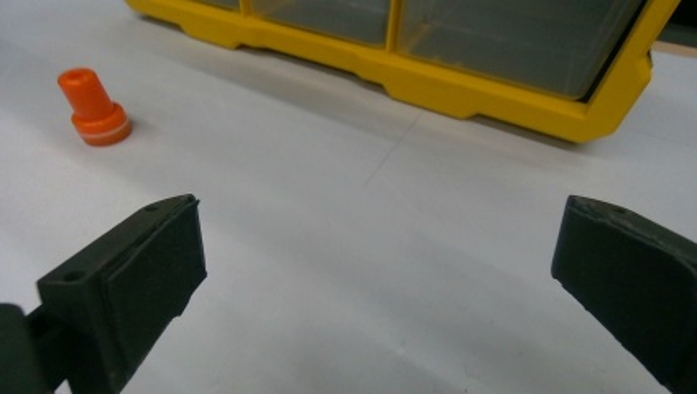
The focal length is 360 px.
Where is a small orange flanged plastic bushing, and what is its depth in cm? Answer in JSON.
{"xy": [101, 119], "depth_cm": 19.1}
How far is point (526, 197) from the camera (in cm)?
17.9
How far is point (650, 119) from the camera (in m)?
0.23
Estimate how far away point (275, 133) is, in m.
0.21
